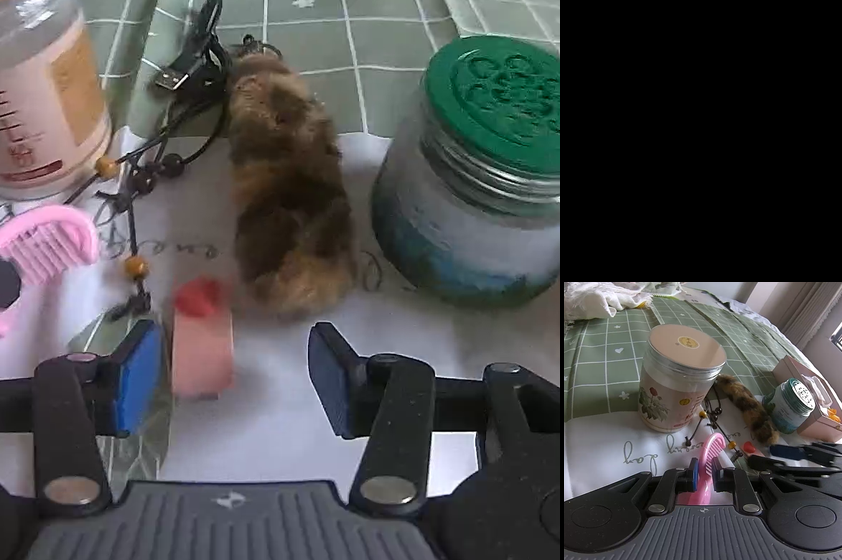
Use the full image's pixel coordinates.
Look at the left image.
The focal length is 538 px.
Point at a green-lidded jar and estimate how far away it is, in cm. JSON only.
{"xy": [497, 167], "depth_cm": 13.9}
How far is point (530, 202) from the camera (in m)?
0.14
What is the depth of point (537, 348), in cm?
16.5
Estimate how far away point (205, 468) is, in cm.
15.4
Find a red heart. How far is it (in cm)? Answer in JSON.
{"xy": [200, 341], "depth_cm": 17.4}
